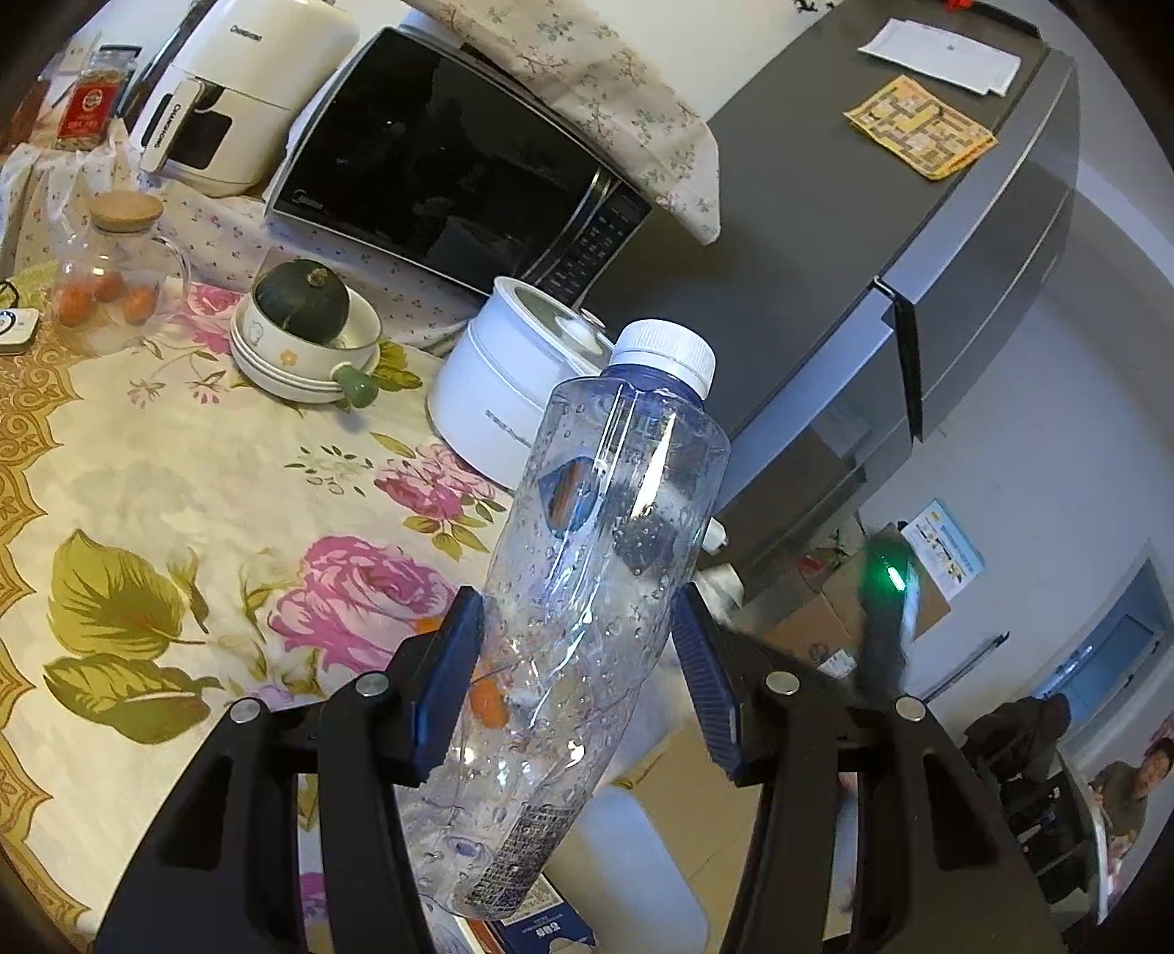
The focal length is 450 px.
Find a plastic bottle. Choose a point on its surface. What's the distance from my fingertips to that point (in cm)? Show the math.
Where the fingertips would meet: pixel (577, 603), depth ≈ 13.1 cm
Plastic bottle: pixel (595, 588), depth ≈ 11.3 cm
Ahead = object depth - fingertip depth = 11.3 - 13.1 = -1.8 cm
Right of the fingertips ≈ 0.5 cm
Down from the fingertips ≈ -0.9 cm
Total distance = sqrt(ahead^2 + right^2 + down^2) = sqrt((-1.8)^2 + 0.5^2 + (-0.9)^2) = 2.1 cm
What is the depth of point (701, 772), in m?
0.787
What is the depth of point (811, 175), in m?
0.557
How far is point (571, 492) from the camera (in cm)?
12.0
